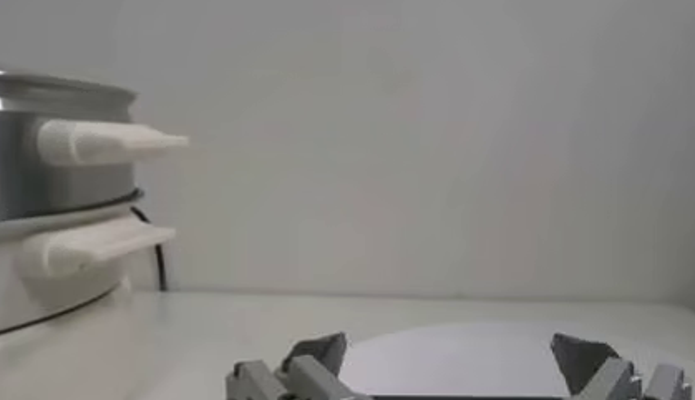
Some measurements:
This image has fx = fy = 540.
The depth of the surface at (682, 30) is 56cm.
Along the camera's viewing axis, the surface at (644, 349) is 46cm out.
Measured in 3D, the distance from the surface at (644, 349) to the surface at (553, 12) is 37cm.
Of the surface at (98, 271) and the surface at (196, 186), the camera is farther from the surface at (196, 186).
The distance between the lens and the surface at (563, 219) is 61cm.
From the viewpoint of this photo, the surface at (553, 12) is 58cm away.
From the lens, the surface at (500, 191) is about 62cm away.
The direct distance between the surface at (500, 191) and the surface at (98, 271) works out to 42cm.
